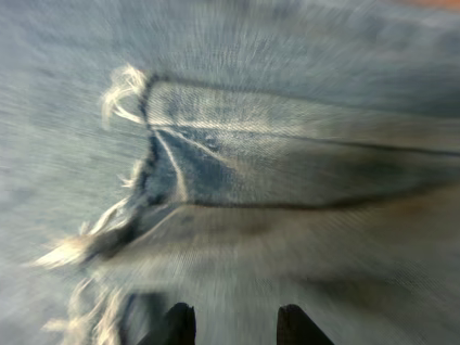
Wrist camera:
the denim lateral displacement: Right by 4.0 cm
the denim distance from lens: 12.0 cm
